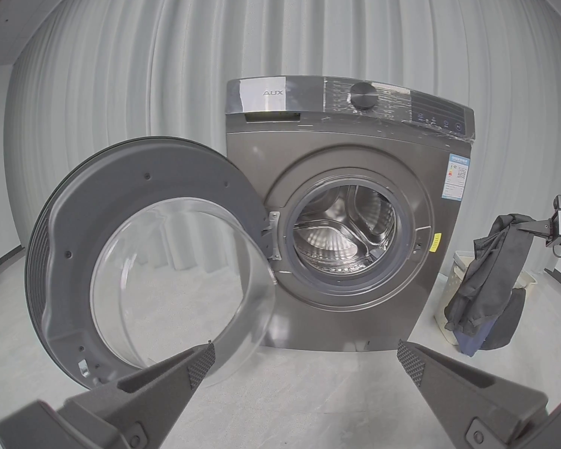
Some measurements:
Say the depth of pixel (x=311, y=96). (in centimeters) approx. 36.3 centimeters
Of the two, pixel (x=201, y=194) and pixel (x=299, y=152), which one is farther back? pixel (x=299, y=152)
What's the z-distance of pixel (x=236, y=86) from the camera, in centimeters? approx. 38.2 centimeters
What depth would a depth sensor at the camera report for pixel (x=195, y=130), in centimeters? approx. 92.0 centimeters
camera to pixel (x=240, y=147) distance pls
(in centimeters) approx. 42.9 centimeters
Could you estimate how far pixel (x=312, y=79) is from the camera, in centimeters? approx. 35.7 centimeters
